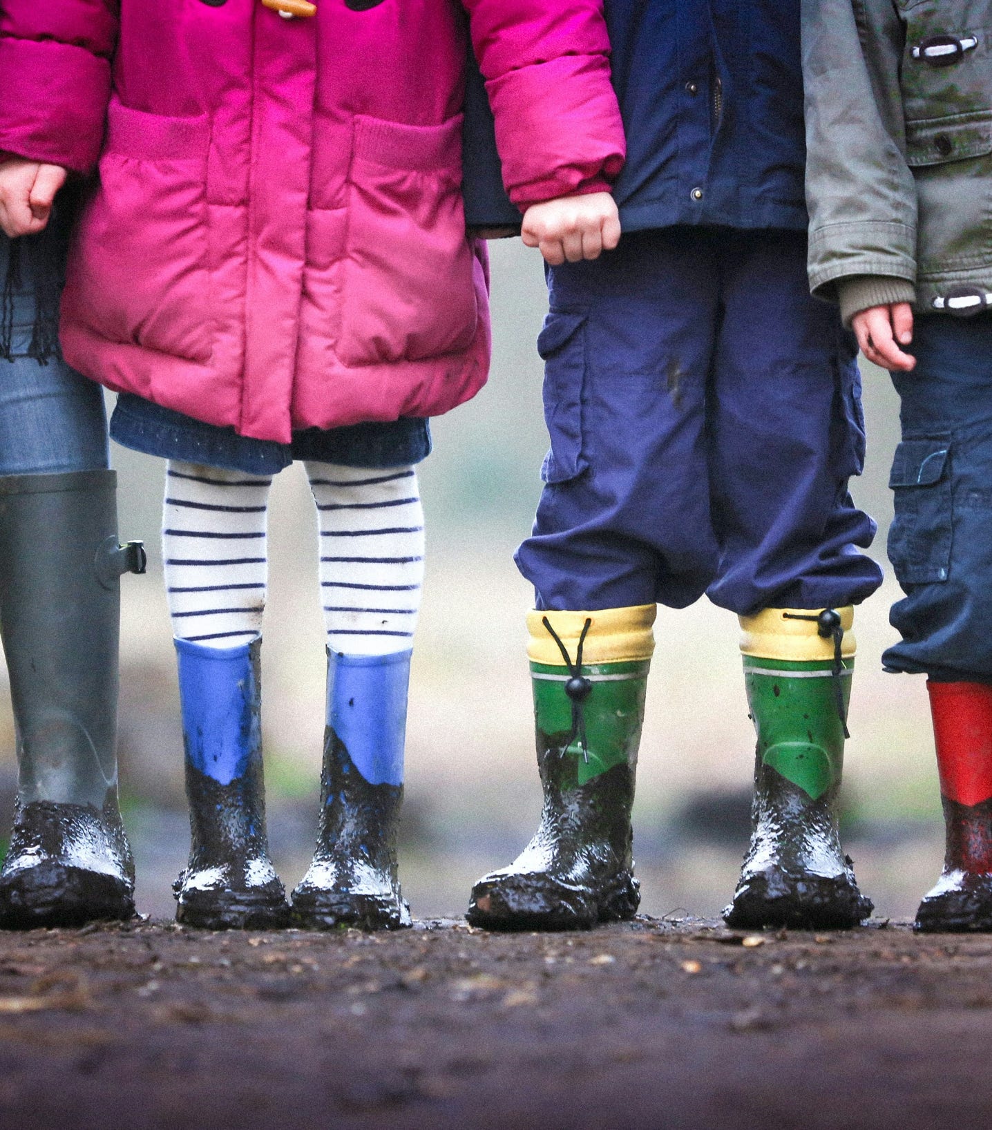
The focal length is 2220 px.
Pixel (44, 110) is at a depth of 1.59m.
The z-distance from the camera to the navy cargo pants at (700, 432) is 1.64m.
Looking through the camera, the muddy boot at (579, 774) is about 1.63m away.
